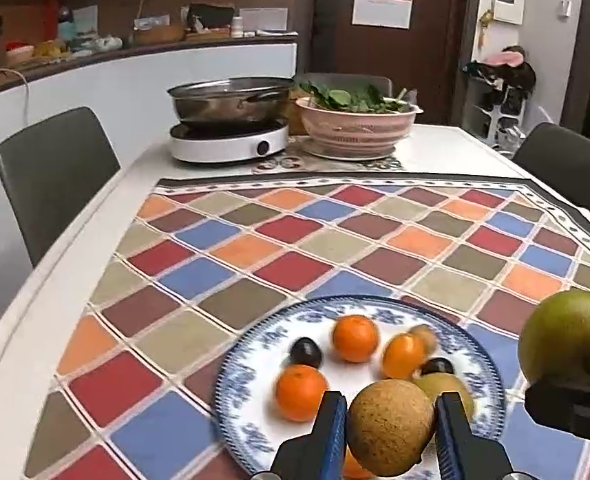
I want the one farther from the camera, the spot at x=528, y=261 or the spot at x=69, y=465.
The spot at x=528, y=261 sits farther back.
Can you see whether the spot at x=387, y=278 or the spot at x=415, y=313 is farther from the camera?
That would be the spot at x=387, y=278.
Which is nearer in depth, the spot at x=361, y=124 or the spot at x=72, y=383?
The spot at x=72, y=383 is nearer the lens.
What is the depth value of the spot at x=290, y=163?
I'd estimate 82.6 cm.
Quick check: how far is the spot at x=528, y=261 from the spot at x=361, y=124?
Looks like 40.3 cm.
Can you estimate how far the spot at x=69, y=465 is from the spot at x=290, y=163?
Around 67.2 cm, point to point.
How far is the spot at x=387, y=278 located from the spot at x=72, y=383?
33.6 cm or so.
